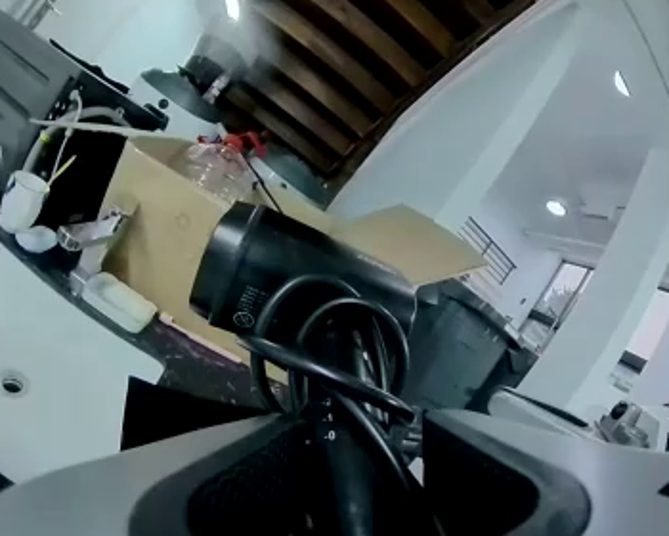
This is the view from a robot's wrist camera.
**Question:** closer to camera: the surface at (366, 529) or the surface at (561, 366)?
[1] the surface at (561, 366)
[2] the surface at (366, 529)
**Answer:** 2

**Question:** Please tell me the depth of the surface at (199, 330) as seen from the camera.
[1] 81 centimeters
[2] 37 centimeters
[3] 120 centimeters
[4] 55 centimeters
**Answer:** 4

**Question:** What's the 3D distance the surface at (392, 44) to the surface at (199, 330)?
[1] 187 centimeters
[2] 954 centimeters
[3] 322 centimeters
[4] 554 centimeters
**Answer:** 1

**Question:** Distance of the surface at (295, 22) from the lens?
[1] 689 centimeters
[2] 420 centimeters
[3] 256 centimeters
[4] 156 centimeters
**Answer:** 4

